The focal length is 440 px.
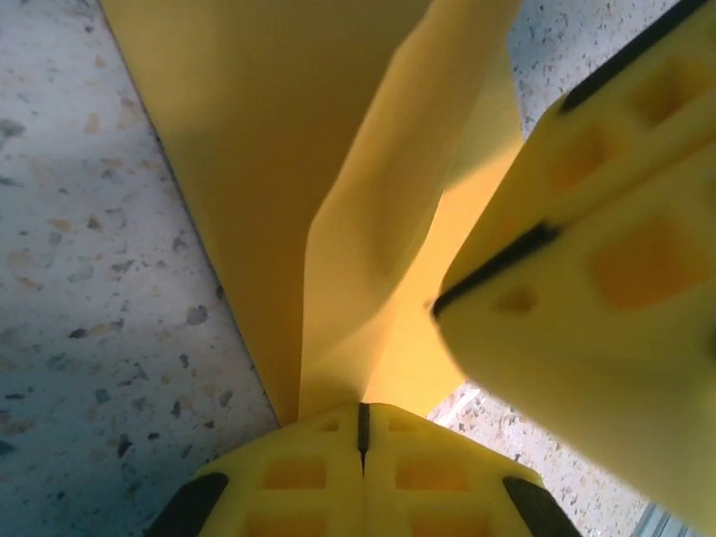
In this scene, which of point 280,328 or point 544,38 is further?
point 544,38

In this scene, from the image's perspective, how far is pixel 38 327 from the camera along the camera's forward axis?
0.06m

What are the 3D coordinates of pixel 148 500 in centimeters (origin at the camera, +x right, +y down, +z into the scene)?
(-3.5, 3.9, 7.1)

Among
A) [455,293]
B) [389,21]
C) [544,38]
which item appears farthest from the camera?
[544,38]

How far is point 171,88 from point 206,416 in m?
0.06

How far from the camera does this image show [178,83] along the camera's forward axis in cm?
6.8

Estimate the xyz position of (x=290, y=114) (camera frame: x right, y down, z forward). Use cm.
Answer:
(-1.2, -2.8, 8.0)

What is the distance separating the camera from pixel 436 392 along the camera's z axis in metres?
0.11

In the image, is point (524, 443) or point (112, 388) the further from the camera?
point (524, 443)

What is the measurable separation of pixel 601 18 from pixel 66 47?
157 millimetres

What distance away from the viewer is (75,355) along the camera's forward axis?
6.4 cm

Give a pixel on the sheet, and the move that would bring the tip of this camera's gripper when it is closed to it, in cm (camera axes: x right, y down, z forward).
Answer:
(280, 168), offset (-1.5, -5.2, -1.4)

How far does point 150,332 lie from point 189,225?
0.02 meters

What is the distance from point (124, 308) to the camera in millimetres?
67

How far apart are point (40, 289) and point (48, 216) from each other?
10 millimetres

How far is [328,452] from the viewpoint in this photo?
69mm

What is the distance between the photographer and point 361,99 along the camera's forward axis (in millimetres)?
88

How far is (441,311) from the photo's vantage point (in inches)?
2.48
